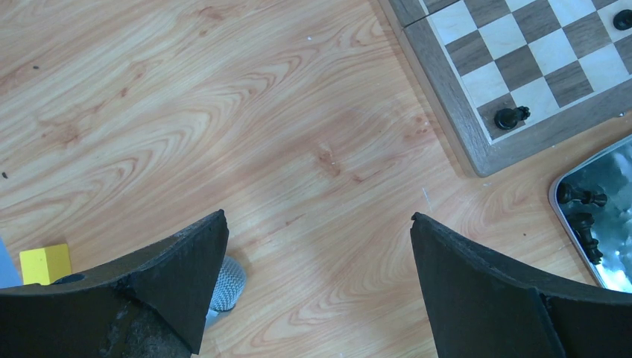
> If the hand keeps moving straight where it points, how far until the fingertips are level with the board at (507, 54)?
The board at (507, 54) lies ahead of the gripper tips, along the gripper axis, by 17.1 cm.
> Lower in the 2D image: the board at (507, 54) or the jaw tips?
In the 2D image, the jaw tips appear lower than the board at (507, 54).
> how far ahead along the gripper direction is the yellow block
The approach-axis offset between the TCP and the yellow block is 4.4 cm.
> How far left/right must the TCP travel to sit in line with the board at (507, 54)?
The left/right gap between the gripper fingers and the board at (507, 54) measures 15.7 cm right.
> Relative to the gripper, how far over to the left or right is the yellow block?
To be in line with the yellow block, the fingertips should slide 25.0 cm left.
